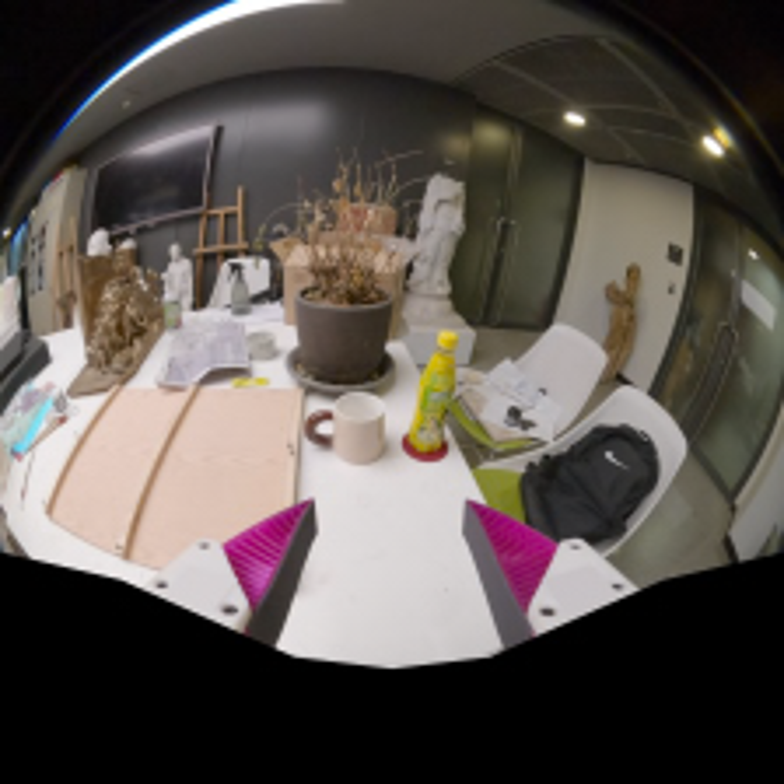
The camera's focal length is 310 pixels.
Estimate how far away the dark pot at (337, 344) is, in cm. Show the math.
Actual span: about 18.6 cm
Opposite edges: (299, 336), (383, 342)
Apparent span = sqrt((383 - 299)^2 + (342 - 336)^2) = 84 px
Depth = focal length * actual span / apparent span = 310 * 18.6 / 84 = 68.6 cm
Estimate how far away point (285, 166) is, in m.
1.914
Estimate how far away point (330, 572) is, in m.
0.347
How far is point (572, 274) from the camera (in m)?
3.314
